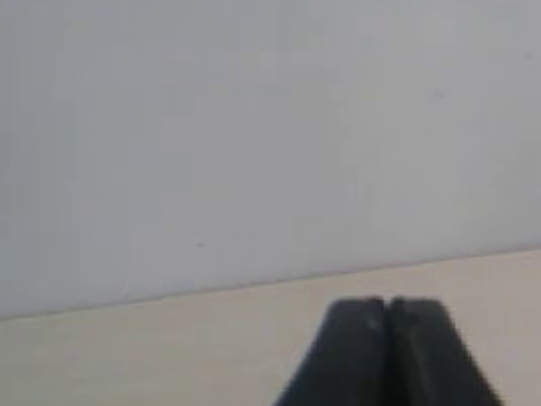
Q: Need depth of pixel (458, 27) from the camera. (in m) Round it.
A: 0.68
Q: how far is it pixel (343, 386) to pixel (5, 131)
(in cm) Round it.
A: 63
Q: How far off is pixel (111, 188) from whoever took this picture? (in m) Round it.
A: 0.71
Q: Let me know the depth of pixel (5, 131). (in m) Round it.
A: 0.70
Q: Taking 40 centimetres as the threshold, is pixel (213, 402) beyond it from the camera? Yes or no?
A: yes
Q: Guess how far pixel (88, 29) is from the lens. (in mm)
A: 672
